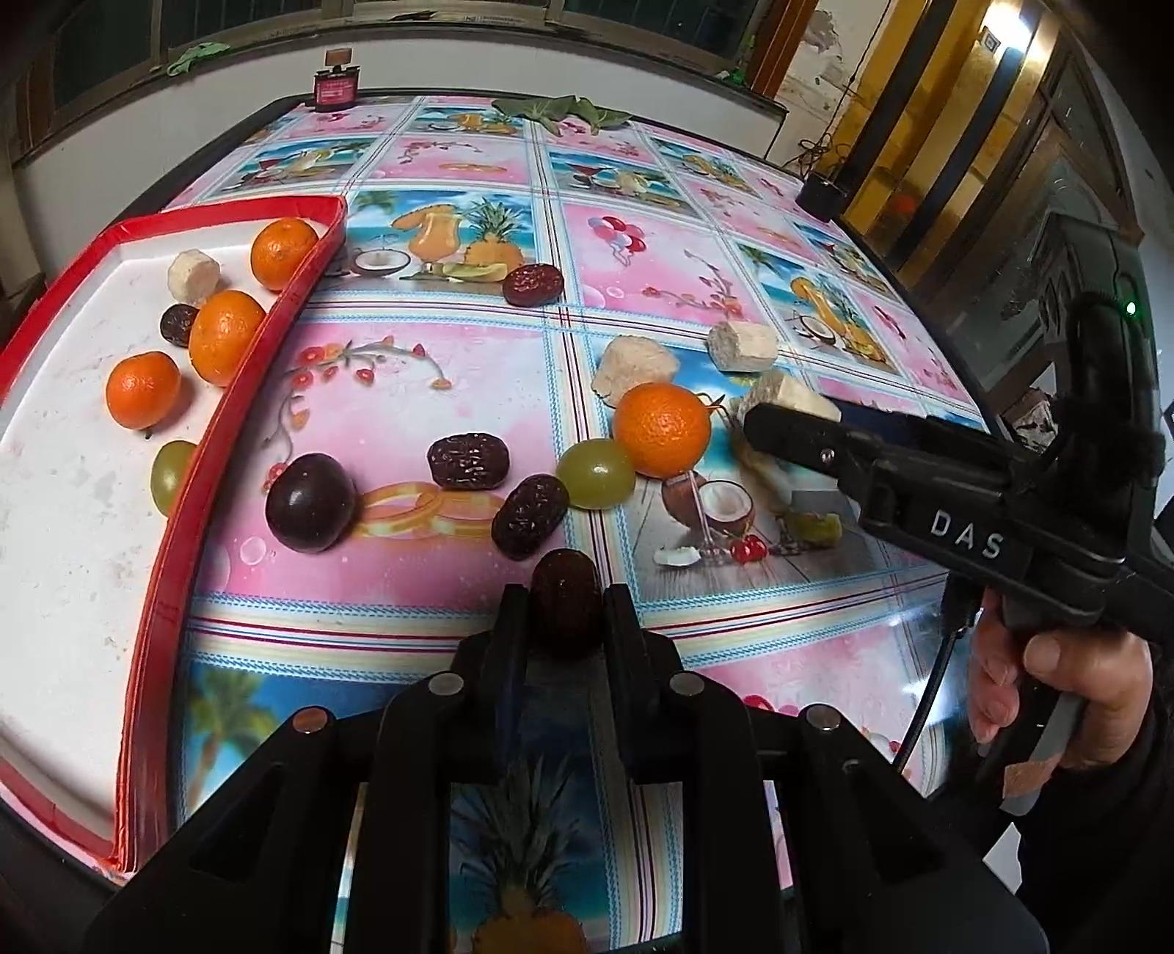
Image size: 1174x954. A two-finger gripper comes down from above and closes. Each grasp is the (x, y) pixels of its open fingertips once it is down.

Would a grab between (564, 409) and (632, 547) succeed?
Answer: Yes

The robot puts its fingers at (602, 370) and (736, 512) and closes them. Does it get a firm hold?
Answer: No

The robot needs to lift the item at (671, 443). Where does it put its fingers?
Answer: [[565, 426], [638, 535]]

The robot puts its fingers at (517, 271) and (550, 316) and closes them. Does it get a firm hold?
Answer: Yes

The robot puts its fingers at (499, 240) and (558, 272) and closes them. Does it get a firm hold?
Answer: No

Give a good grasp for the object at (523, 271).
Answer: [[498, 274], [569, 312]]

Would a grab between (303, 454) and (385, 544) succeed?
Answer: Yes

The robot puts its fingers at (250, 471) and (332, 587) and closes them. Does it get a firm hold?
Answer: No

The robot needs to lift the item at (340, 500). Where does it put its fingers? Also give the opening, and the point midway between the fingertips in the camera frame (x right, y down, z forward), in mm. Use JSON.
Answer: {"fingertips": [[244, 600], [394, 445]], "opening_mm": 71, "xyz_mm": [-76, 11, 124]}

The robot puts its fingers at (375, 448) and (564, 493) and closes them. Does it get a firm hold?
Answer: No

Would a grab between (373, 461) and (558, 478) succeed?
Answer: No

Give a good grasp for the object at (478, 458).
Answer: [[462, 521], [473, 424]]

